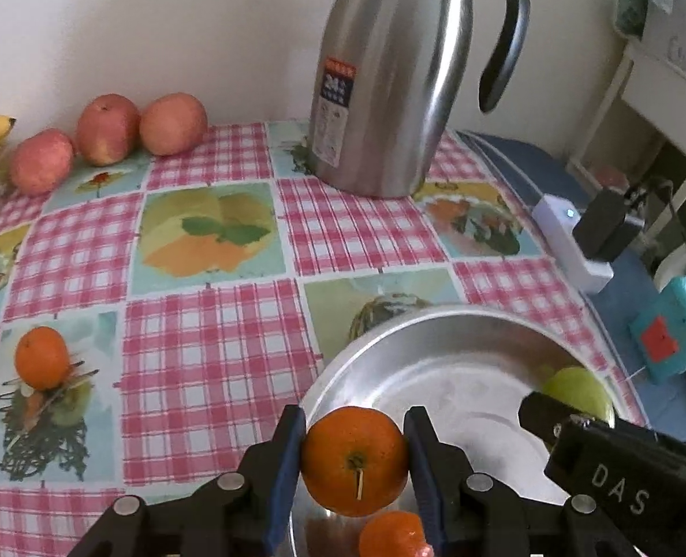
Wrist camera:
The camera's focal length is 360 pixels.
Could you estimate how far point (609,357) is from the camera, in centimetres? Tell me briefly. Answer: 24.9 centimetres, roughly.
Could you estimate how far point (169,385) is from the camera, in centimetres? Tell me briefly. Answer: 18.4 centimetres, roughly.
Could you estimate how far point (371,539) is from the camera, in centimetres? Tell me briefly. Answer: 12.8 centimetres, roughly.
Could you estimate how far point (135,210) is from the camera, in centimetres? Tell me briefly. Answer: 26.8 centimetres, roughly.
Could you estimate how far point (577,252) is from the camera, in centimetres? Tell me briefly. Answer: 29.2 centimetres, roughly.
